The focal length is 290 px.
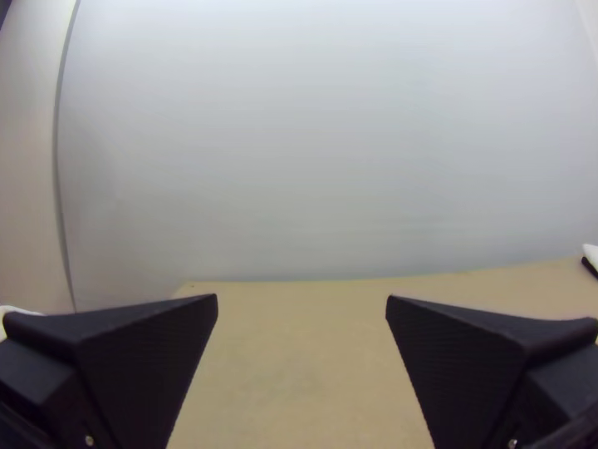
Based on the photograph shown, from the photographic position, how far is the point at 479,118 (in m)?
0.55

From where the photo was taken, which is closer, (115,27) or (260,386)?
(260,386)

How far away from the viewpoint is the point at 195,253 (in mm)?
585

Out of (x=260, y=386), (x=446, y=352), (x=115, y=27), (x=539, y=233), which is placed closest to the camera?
(x=446, y=352)

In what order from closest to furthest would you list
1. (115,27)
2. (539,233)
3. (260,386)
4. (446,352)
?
(446,352)
(260,386)
(115,27)
(539,233)

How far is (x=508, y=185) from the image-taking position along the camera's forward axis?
23.15 inches

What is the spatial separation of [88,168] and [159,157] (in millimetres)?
206

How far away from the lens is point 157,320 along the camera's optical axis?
6.8 cm

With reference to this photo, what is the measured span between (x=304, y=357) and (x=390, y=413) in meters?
0.12

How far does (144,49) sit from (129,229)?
0.42m

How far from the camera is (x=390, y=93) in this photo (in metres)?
0.54

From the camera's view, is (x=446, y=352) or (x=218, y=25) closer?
(x=446, y=352)

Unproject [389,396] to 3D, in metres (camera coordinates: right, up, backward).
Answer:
(0.085, -0.160, -0.224)

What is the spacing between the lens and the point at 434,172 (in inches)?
22.63

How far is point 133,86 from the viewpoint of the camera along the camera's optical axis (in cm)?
51.0

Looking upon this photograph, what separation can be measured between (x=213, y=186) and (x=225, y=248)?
130mm

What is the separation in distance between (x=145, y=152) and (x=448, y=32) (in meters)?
0.76

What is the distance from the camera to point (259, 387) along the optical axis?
245 mm

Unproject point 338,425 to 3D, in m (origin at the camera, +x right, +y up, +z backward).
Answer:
(0.033, -0.167, -0.195)

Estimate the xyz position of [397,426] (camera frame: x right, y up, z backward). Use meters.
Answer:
(0.082, -0.168, -0.185)

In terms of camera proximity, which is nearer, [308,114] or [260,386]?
[260,386]

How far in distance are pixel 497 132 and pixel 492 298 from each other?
424mm

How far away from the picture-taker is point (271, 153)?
555mm
